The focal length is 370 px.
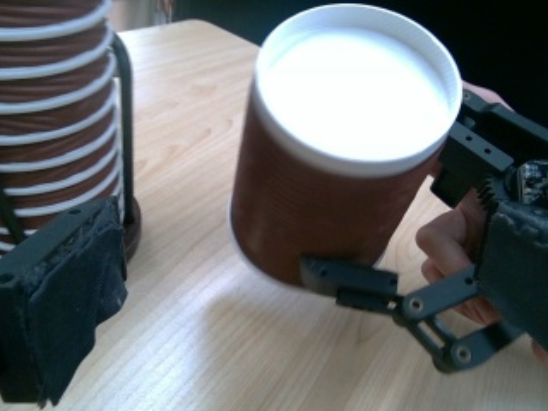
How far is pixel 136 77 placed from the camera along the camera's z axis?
0.43m

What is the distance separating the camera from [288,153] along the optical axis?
0.440ft

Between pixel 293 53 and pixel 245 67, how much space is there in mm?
393

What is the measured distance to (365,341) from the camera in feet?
0.78

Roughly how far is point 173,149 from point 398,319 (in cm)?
25.6

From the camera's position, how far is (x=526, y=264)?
3.05 inches

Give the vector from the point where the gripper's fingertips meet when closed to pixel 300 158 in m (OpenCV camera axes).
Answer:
(0.003, -0.024, 0.019)

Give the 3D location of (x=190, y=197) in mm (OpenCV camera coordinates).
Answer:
(-68, -6, 300)

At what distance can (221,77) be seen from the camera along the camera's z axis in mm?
475

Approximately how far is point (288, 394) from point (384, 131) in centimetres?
14.9

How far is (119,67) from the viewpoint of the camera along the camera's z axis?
0.18 m

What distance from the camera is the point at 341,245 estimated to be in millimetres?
164

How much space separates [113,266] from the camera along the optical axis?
8.4 centimetres

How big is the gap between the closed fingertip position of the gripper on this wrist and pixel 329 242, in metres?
0.05

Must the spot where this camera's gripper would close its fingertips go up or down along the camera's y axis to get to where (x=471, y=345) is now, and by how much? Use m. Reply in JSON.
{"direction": "down", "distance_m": 0.047}

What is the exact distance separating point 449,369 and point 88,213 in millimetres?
141

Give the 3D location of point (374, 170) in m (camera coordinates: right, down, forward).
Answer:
(0.035, -0.012, 0.130)

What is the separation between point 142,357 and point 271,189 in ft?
0.40

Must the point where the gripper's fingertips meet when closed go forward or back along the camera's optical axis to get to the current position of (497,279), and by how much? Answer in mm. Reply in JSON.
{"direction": "back", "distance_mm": 27}

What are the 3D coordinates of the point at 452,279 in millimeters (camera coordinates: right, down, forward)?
(73, 30, 153)

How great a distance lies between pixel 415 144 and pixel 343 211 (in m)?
0.04

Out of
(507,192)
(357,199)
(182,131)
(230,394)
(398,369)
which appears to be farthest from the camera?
(182,131)

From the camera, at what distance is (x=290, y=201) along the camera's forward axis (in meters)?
0.15

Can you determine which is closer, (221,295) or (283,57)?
(283,57)

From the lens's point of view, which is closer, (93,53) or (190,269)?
(93,53)

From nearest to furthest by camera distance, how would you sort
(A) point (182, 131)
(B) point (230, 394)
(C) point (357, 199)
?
(C) point (357, 199), (B) point (230, 394), (A) point (182, 131)

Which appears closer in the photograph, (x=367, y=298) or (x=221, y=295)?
(x=367, y=298)
